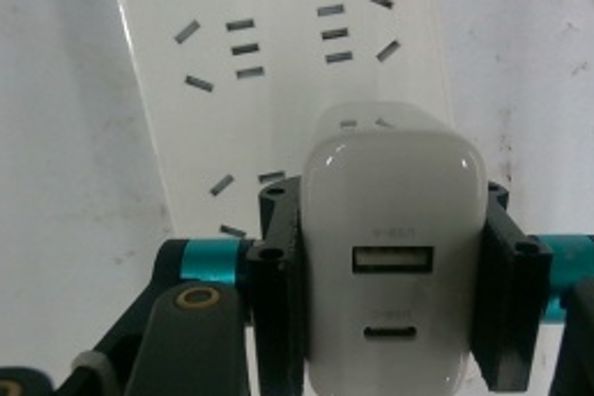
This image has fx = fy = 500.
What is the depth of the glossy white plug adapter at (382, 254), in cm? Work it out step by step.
Physical size ≈ 3.2 cm
Edges: (309, 254), (477, 254)
Size in pixels = 477 - 309 = 168 px
Depth = focal length · physical size / size in pixels = 500 · 3.2 / 168 = 9.5 cm
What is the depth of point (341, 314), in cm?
9.9
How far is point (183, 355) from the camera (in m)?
0.062
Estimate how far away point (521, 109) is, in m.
0.182
